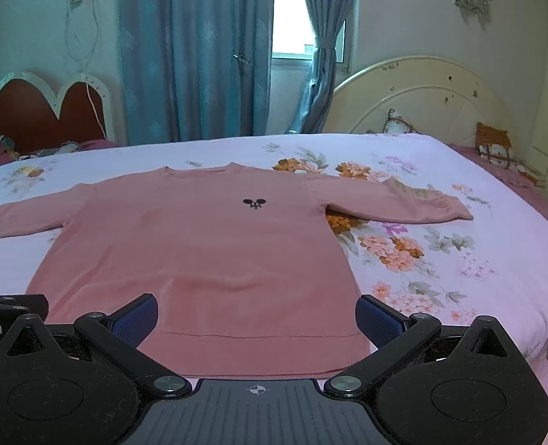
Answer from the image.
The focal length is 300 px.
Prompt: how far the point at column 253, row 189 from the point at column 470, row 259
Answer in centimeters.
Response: 46.7

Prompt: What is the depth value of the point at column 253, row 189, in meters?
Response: 0.644

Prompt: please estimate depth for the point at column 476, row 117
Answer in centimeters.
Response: 173.1

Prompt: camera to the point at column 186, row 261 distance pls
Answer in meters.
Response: 0.436

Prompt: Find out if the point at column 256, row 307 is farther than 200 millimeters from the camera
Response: Yes.

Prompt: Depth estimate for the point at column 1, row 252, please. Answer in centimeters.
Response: 40.3

